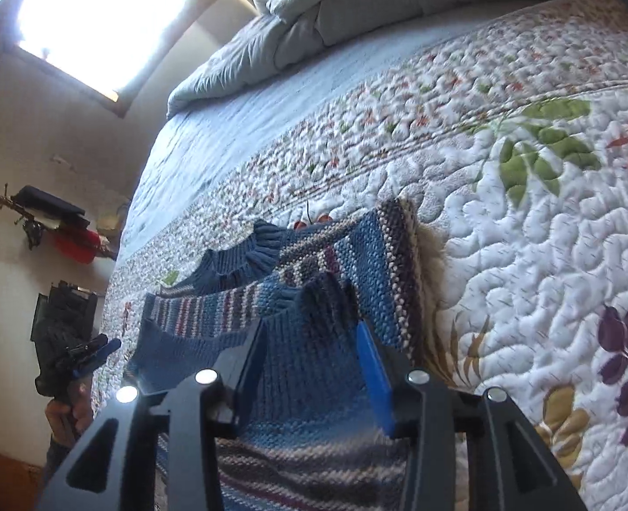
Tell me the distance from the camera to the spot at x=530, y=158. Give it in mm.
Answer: 130
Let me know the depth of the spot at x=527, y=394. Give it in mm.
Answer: 94
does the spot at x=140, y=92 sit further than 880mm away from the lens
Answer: yes
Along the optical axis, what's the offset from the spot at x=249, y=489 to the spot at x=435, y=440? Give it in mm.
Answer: -86
